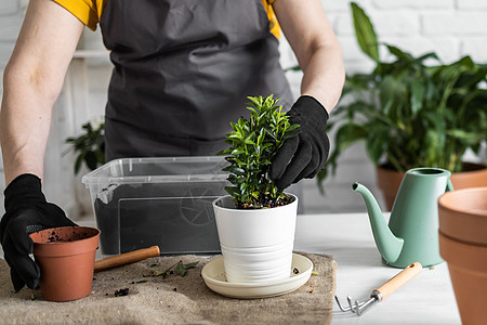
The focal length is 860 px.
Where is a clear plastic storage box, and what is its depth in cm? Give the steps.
Pixel: (157, 204)
Opposite edges: (93, 206), (225, 193)
Span in pixels = √((225 - 93)² + (206 - 193)²) = 133 px
True span ≈ 22.3 cm
Distance = focal length · true span / span in pixels = 860 · 22.3 / 133 = 144.2 cm
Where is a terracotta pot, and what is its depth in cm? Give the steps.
Pixel: (66, 261)
Opposite edges: (62, 300), (68, 226)
Span in pixels = √((68 - 62)² + (300 - 226)²) = 74 px
True span ≈ 10.6 cm
Distance = focal length · true span / span in pixels = 860 · 10.6 / 74 = 123.2 cm
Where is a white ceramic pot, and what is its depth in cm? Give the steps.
Pixel: (255, 241)
Opposite edges: (218, 198), (288, 276)
Span in pixels = √((288 - 218)² + (276 - 198)²) = 105 px
True span ≈ 15.0 cm
Distance = focal length · true span / span in pixels = 860 · 15.0 / 105 = 122.9 cm
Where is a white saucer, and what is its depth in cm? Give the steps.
Pixel: (255, 288)
Opposite edges: (206, 283), (308, 277)
Span in pixels = √((308 - 206)² + (283 - 277)²) = 102 px
True span ≈ 14.8 cm
Distance = focal length · true span / span in pixels = 860 · 14.8 / 102 = 124.8 cm
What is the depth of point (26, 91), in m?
1.59
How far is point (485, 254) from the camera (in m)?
1.02
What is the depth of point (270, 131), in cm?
124.7
